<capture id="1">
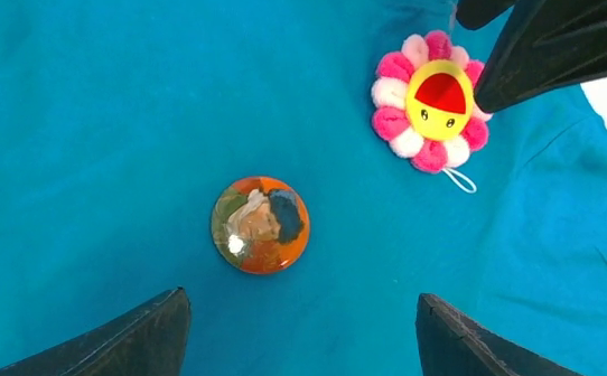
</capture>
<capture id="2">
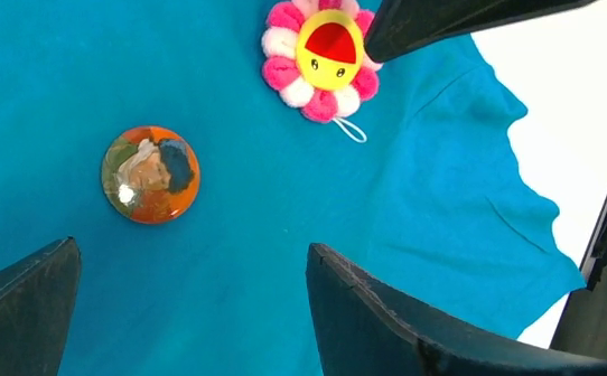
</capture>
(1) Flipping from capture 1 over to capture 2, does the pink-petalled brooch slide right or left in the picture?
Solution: left
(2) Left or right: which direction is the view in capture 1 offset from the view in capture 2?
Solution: left
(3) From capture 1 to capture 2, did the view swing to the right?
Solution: yes
